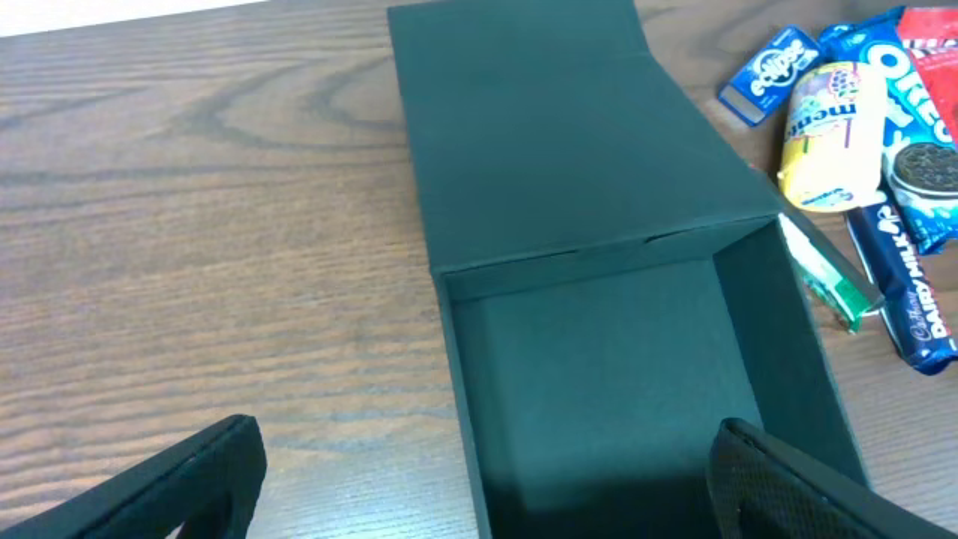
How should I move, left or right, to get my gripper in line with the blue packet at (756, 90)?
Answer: right
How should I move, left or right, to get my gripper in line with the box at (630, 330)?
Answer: right
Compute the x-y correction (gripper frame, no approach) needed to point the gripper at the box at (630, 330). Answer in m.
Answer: right 0.103 m; down 0.112 m
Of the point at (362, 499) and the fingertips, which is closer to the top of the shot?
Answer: the fingertips
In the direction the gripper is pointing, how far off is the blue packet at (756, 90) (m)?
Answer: 0.316 m
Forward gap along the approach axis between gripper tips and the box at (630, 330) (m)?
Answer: 0.212 m
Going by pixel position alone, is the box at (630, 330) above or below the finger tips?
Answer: above
